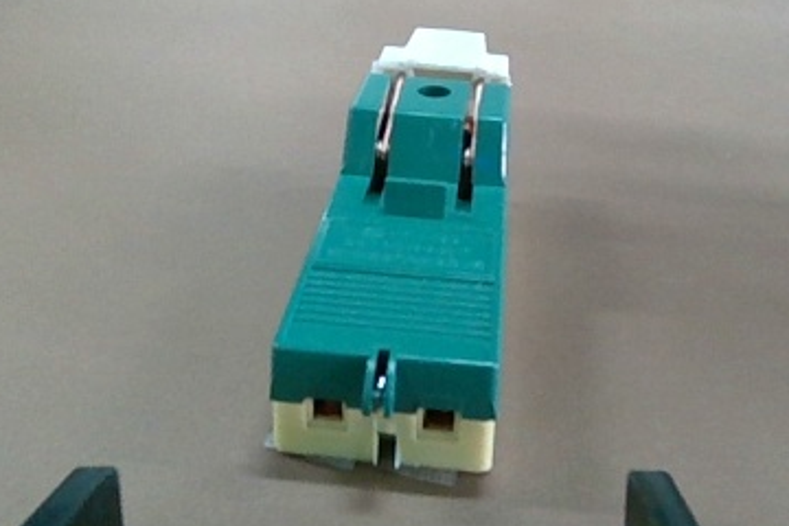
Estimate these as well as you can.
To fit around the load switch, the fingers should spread 4.3 cm.
